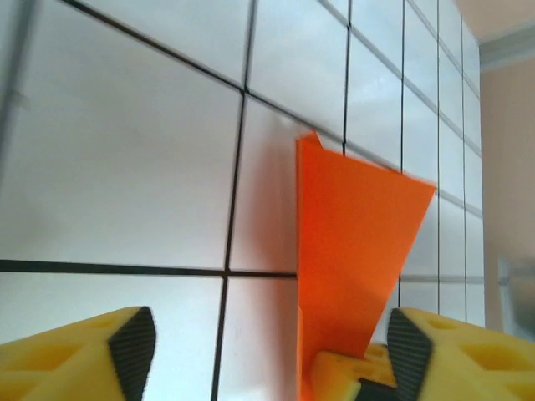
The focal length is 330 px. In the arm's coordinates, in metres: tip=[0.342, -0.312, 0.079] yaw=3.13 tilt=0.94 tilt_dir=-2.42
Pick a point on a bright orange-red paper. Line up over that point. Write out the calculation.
Bright orange-red paper: at (361, 210)
Where the gripper would land: (155, 294)
Offset right in the picture: about 0.090 m
Offset up in the picture: about 0.038 m
Picture right, in the arm's axes = (cos(yaw), sin(yaw)) = (cos(3.13), sin(3.13)) = (-1.000, 0.012)
Picture up, in the arm's axes = (-sin(yaw), cos(yaw)) = (-0.012, -1.000)
Move = offset right * picture right + offset up * picture up = 0.090 * (-1.000, 0.012) + 0.038 * (-0.012, -1.000) = (-0.090, -0.037) m
Goal = tip + move = (0.342, -0.312) + (-0.090, -0.037) = (0.252, -0.349) m
Length of the move = sqrt((-0.090)^2 + (-0.037)^2) = 0.097 m
Already lined up (within 0.02 m)? 0.097 >= 0.02, so no
